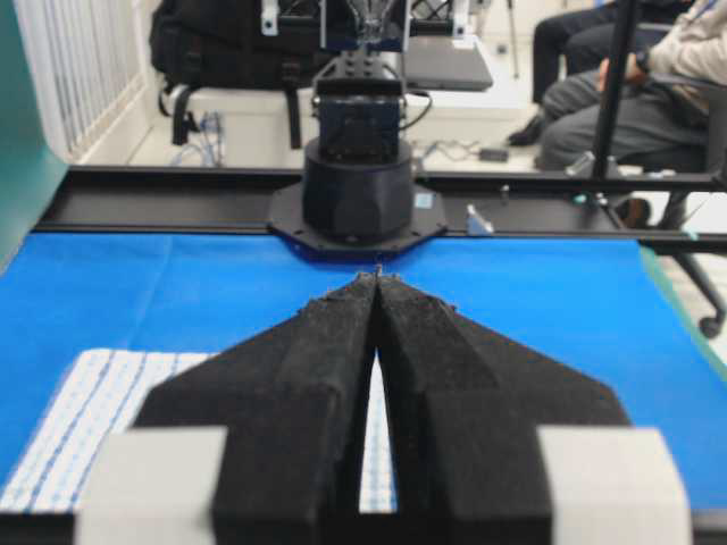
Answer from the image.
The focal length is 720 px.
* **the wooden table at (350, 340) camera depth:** Not visible
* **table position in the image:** (557, 307)
